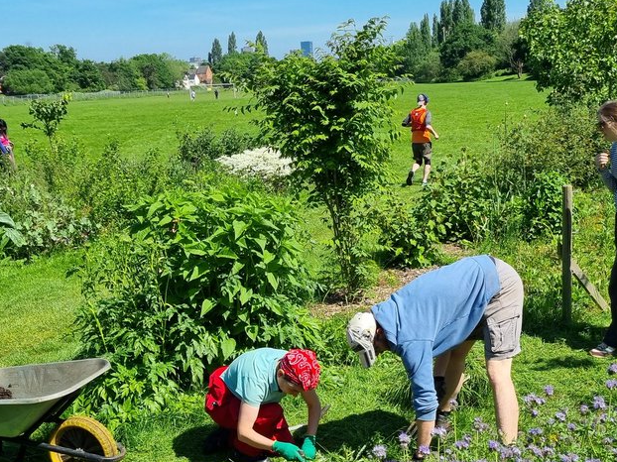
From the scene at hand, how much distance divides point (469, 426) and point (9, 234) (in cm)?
817

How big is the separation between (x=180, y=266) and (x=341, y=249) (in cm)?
254

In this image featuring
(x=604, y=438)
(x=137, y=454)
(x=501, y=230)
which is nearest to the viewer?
(x=604, y=438)

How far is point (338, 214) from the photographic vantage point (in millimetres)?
8054

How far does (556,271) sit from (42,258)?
730cm

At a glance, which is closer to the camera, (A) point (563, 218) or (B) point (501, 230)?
(A) point (563, 218)

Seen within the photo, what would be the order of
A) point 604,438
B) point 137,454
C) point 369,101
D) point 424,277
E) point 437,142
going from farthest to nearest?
point 437,142
point 369,101
point 137,454
point 424,277
point 604,438

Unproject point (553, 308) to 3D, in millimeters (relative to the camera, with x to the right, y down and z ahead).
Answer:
(2304, 733, 6668)

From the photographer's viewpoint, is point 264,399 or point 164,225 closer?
point 264,399

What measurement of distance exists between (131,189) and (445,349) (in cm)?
740

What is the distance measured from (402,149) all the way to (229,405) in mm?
17083

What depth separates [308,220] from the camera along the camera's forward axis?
40.5 ft

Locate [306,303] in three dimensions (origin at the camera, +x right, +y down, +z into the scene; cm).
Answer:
(-2, 74, 736)

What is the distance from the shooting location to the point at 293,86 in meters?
7.59

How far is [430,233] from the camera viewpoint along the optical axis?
8.66 metres

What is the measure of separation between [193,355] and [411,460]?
2.28 meters

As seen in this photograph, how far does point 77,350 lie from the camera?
6177 millimetres

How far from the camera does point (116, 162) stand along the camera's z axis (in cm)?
1326

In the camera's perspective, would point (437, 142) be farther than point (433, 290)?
Yes

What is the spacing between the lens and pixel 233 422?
4.89 m

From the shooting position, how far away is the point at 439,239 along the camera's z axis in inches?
365

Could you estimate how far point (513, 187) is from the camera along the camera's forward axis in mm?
10230

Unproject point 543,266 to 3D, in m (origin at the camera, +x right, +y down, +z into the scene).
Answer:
(2.49, 0.37, 7.54)
